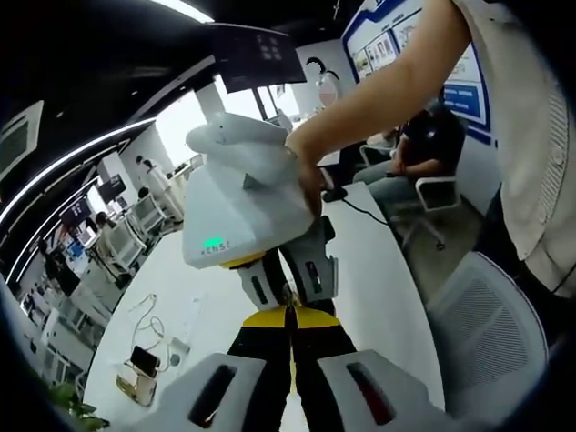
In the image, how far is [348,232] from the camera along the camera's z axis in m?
0.559

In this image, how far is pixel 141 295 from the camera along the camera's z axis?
618 mm

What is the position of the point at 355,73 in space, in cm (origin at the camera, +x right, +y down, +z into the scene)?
(147.5, -316.3, 319.9)

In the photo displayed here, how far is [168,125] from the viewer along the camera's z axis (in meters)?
4.275

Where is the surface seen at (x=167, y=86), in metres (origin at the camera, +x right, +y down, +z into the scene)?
(-2.750, -2.941, 2.997)

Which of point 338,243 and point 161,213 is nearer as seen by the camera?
point 338,243

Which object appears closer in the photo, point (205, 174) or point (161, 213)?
point (205, 174)

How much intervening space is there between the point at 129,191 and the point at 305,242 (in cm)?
703.9

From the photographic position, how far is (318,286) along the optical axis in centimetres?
14.3

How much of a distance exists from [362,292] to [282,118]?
39.98 inches

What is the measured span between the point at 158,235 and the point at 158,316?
306.1 cm

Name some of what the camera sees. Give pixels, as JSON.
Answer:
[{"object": "yellow block", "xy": [288, 317]}]

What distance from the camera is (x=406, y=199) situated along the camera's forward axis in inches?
40.56

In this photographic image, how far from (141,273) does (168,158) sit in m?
5.273

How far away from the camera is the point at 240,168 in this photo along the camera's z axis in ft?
0.264

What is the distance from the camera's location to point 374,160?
5.095ft

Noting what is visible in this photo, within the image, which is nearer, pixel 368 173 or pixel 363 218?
pixel 363 218

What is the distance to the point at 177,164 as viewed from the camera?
4848 millimetres
